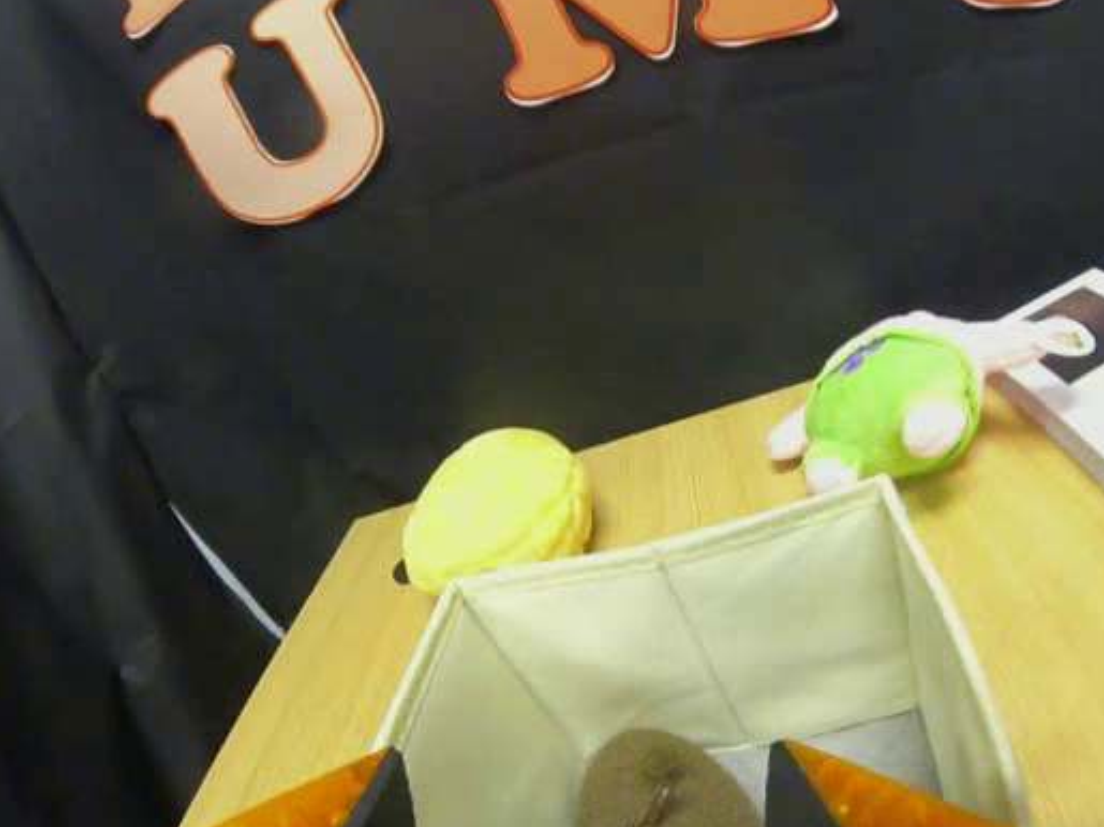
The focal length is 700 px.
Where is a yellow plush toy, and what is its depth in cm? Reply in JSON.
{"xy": [504, 513], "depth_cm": 52.6}
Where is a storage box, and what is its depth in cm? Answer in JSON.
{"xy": [762, 630], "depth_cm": 28.8}
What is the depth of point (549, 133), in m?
0.649
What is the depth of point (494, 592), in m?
0.295
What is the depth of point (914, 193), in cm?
63.7
